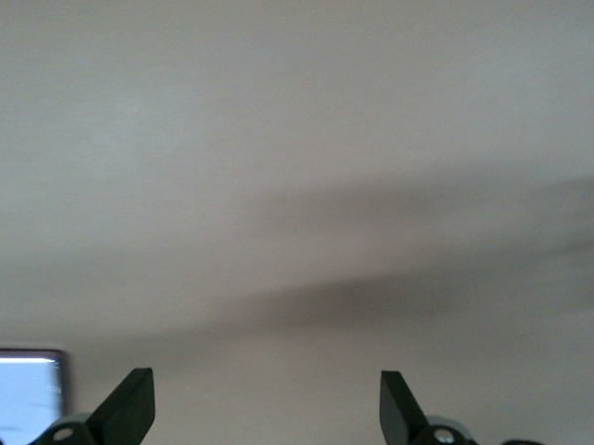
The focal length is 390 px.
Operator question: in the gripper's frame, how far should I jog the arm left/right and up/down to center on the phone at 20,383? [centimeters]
left: 19.6 and down: 6.2
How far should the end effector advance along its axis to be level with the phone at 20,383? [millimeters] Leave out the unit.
119
